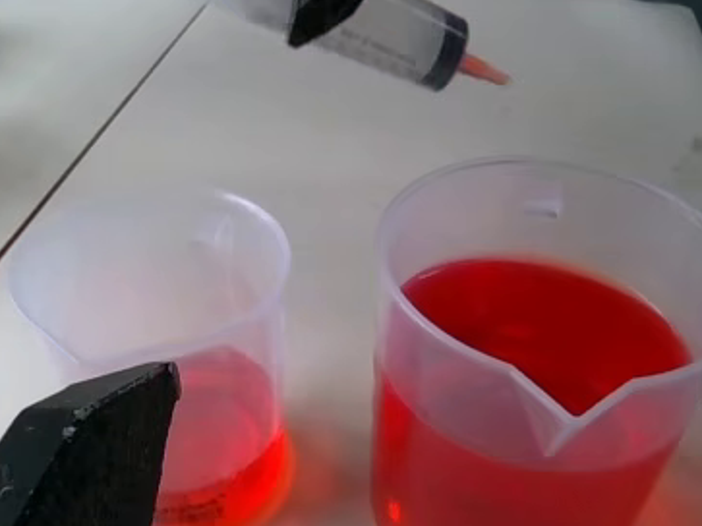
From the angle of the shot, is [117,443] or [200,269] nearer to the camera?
[117,443]

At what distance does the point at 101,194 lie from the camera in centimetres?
38.3

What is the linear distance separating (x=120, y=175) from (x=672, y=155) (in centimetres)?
30.7

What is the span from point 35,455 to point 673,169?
42.4 cm

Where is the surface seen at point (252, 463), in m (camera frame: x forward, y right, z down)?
(0.224, -0.029, 0.060)

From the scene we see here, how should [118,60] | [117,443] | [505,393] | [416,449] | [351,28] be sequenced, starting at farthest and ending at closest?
[118,60] > [351,28] > [416,449] > [505,393] > [117,443]

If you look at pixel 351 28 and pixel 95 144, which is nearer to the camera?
pixel 351 28

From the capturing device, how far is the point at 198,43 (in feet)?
1.747

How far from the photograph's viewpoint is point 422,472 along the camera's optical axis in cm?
19.0

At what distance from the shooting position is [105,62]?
504mm

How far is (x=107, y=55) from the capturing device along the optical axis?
1.680ft

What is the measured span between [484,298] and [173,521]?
116 mm

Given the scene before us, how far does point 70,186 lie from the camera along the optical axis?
389 mm

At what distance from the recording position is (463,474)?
0.181 meters

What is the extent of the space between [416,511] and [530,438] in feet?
0.163

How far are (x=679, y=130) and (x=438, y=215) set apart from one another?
307 mm

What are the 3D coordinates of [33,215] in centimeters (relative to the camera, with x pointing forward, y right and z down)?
(37.4, -15.3, -2.2)

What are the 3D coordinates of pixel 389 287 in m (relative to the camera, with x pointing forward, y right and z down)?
(0.177, 0.009, 0.006)

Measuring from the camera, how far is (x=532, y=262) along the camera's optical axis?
0.774ft

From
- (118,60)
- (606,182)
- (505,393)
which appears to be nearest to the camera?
(505,393)

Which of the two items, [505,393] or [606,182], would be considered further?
[606,182]

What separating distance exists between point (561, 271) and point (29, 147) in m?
0.304

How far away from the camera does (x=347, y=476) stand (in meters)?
0.253
